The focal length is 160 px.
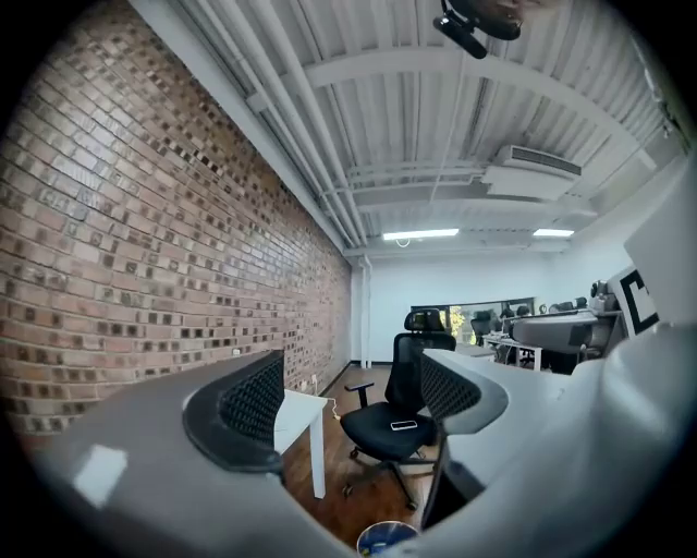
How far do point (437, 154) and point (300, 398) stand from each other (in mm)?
2585

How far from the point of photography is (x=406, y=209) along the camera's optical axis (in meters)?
2.755

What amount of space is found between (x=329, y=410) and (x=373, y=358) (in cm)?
187.2

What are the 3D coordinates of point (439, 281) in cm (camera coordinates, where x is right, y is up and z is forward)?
(199.2, -17.9, 346.3)

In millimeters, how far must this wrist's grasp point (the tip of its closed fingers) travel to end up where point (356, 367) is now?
3624

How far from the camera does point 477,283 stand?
3292 mm

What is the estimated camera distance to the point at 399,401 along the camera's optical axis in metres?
1.007

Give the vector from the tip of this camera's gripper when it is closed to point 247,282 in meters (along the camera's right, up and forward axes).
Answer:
(-0.703, -0.007, 0.892)

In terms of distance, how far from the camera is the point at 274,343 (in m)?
1.209

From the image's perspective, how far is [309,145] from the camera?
1151 millimetres

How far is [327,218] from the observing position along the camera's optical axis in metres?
2.467

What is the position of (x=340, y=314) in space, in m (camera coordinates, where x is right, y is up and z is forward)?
(-0.198, -0.740, 2.943)

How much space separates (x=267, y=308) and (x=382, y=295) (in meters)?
2.771

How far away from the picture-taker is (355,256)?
350.0 cm

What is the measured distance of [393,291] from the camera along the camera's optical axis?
357.7 cm

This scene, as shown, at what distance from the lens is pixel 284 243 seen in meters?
1.433

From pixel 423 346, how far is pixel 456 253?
112.70 inches

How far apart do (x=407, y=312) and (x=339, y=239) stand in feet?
6.939

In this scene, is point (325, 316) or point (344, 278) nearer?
point (325, 316)

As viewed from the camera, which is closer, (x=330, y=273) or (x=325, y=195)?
(x=325, y=195)

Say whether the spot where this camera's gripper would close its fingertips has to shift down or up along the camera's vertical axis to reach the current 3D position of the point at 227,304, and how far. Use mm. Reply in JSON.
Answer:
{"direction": "down", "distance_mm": 128}

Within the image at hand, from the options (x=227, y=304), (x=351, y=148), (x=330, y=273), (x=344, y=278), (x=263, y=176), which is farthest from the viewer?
(x=344, y=278)

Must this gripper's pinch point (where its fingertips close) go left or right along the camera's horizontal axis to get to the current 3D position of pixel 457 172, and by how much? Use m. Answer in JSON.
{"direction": "right", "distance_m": 1.209}

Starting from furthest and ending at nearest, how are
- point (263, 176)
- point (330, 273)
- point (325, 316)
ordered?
point (330, 273) > point (325, 316) > point (263, 176)

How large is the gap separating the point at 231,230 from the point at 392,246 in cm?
287.7

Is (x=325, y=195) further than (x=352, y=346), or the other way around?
(x=352, y=346)

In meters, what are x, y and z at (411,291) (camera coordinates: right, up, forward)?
(1.328, -0.393, 3.519)
